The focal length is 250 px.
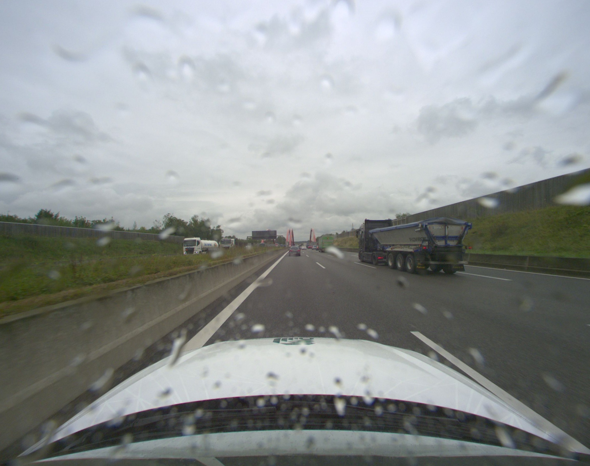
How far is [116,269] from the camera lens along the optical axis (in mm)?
6099

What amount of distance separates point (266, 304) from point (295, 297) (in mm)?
1134

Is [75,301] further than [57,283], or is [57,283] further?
[57,283]

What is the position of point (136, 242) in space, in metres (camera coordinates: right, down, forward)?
(-29.63, 1.69, 45.74)

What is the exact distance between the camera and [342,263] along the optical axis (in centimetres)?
2149

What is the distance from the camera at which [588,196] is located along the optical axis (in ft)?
65.3

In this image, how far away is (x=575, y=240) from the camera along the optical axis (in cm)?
1607

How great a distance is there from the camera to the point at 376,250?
22.1m

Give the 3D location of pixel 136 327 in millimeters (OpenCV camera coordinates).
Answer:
(-2336, 1368, 3568)

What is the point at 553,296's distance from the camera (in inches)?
294

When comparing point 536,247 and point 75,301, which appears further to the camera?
point 536,247

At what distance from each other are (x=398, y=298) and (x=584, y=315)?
3674mm

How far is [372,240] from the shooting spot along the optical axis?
70.9 feet

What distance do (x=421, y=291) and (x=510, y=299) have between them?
7.40 ft

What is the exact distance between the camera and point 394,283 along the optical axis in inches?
387

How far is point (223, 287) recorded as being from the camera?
7.92m

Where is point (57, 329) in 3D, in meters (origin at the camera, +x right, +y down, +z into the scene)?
(-2.37, 0.96, 2.41)

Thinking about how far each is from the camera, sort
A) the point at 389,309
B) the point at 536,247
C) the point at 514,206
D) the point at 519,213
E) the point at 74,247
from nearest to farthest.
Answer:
the point at 389,309, the point at 536,247, the point at 519,213, the point at 514,206, the point at 74,247

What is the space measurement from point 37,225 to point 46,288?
41.3 meters

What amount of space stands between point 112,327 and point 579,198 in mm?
30771

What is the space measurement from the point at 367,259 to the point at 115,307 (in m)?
20.0

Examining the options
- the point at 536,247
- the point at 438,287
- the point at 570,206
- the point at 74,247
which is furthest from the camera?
the point at 74,247

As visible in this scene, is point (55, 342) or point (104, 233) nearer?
point (55, 342)
